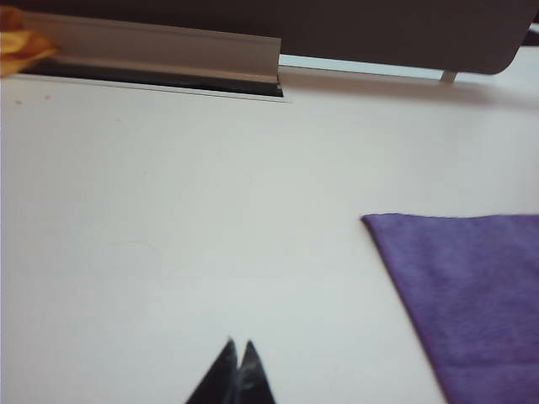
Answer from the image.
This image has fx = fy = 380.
**Relative to the gripper, how far over to the left or right is the cloth at column 465, row 273?**
0.154m right to line up with the cloth at column 465, row 273.

**How much approach distance remains between the fingertips and the cloth at column 465, row 273?**
0.171m along the approach axis.

